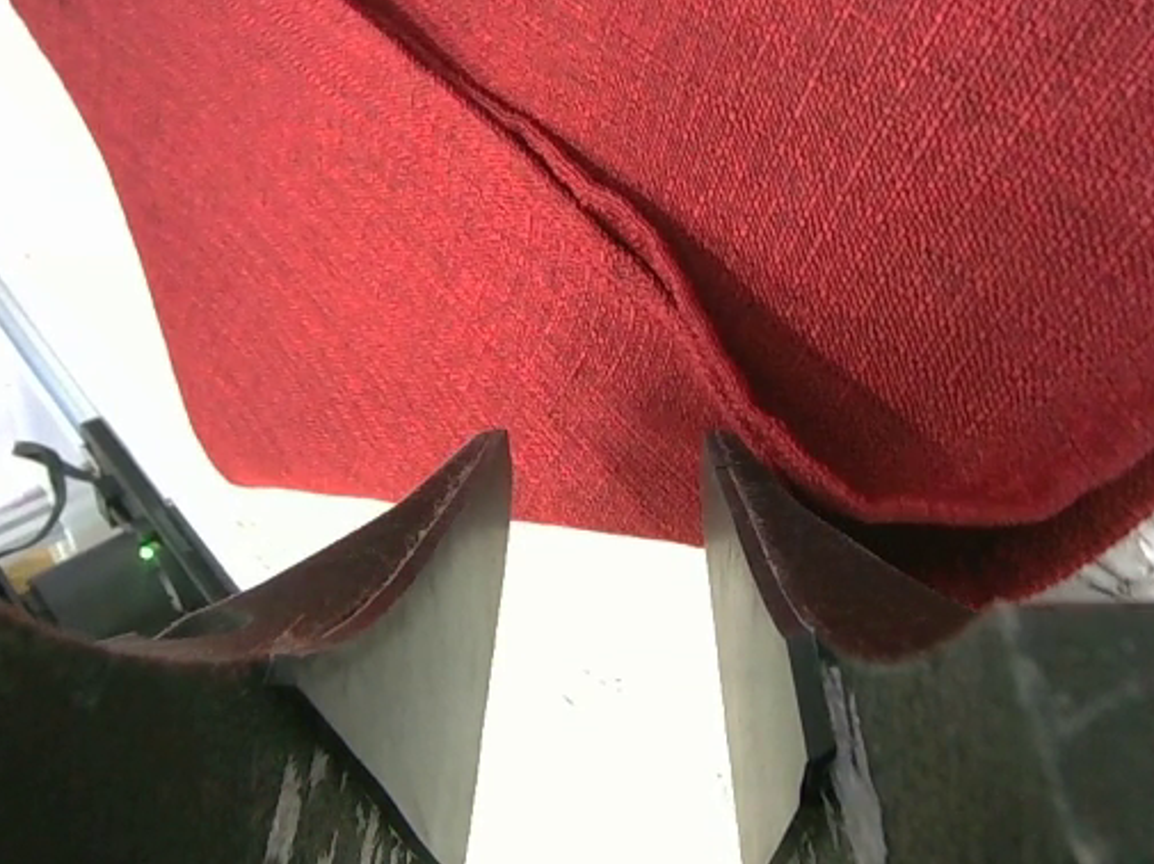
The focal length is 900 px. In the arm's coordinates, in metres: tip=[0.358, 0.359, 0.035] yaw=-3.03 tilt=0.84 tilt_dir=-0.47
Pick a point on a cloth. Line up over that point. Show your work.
Cloth: at (896, 133)
Spot straight below the gripper: (653, 424)
Error right in the image ~ 0.041 m
Error up in the image ~ 0.057 m
Image right, in the arm's axes = (cos(yaw), sin(yaw)) = (cos(-3.03), sin(-3.03)) = (-0.994, -0.111)
Image up, in the arm's axes = (-sin(yaw), cos(yaw)) = (0.111, -0.994)
Move = error right * image right + error up * image up = 0.041 * (-0.994, -0.111) + 0.057 * (0.111, -0.994) = (-0.034, -0.061) m
New position = tip + move = (0.358, 0.359) + (-0.034, -0.061) = (0.324, 0.298) m
Distance to move = sqrt((-0.034)**2 + (-0.061)**2) = 0.070 m
Lined up before moving (within 0.02 m)? 0.070 >= 0.02, so no
